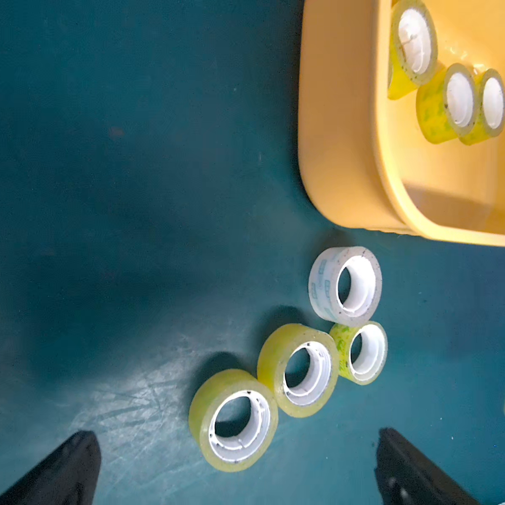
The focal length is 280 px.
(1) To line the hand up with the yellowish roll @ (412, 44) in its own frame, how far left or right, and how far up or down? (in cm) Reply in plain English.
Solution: The in-plane displacement from the gripper axis to the yellowish roll @ (412, 44) amounts to 10.8 cm to the right and 12.5 cm up.
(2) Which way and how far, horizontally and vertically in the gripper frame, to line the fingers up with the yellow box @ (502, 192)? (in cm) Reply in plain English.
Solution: To line the gripper up with the yellow box @ (502, 192) in its own frame, it should move 22.5 cm to the right and 3.5 cm up.
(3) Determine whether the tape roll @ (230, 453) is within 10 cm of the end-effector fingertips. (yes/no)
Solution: yes
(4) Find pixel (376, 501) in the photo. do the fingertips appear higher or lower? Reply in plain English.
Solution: The fingertips are higher in the photo.
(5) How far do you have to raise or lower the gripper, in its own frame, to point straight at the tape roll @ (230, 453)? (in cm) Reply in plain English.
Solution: For the arm to point straight at the tape roll @ (230, 453), its up/down shift in the gripper's frame is 5.4 cm down.
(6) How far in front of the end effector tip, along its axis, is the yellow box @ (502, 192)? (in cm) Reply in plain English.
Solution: The forward offset of the yellow box @ (502, 192) from the gripper's fingertips along the gripper's pointing direction is 18.0 cm.
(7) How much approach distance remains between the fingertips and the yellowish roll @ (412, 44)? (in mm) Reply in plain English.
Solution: The fingertips would draw level with the yellowish roll @ (412, 44) after a forward move of 152 mm.
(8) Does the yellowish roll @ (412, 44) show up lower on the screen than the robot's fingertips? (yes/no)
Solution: No.
